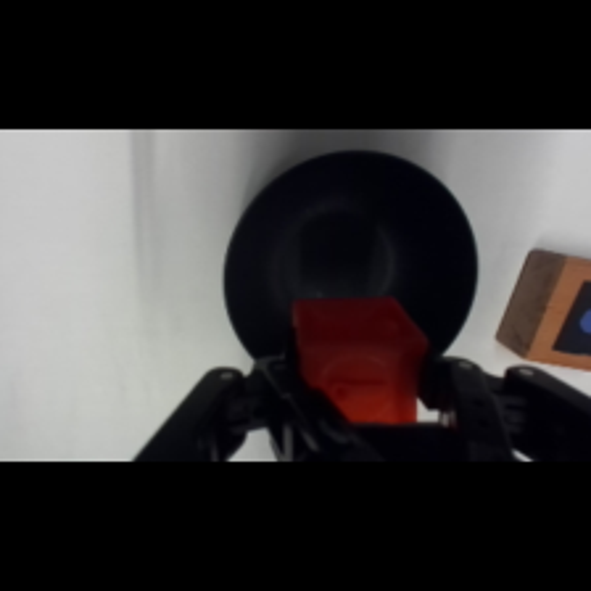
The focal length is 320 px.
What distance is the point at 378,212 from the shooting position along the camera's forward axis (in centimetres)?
26.0

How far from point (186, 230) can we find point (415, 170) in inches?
7.17

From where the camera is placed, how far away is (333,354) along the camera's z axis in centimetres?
12.6

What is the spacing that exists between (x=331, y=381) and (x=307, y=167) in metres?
0.152

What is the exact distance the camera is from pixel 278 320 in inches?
10.58

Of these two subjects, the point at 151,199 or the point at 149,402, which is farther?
the point at 149,402

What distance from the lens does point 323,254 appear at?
271mm

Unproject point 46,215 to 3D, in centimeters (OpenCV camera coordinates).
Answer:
(-20.5, -6.9, 26.1)

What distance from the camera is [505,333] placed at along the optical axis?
289 millimetres

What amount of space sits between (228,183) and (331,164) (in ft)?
0.283

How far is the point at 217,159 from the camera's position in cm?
25.2

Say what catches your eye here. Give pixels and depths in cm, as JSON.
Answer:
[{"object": "black bowl", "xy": [349, 251], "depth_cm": 27.1}, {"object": "red cube", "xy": [357, 360], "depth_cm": 12.6}]

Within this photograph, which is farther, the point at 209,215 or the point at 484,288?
the point at 484,288

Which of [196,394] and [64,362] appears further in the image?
[64,362]

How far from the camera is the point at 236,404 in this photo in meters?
0.104

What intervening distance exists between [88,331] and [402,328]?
28.0 centimetres

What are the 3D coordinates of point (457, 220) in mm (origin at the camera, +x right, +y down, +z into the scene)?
(109, -54, 215)

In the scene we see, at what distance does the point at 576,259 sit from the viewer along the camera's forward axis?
24.4cm
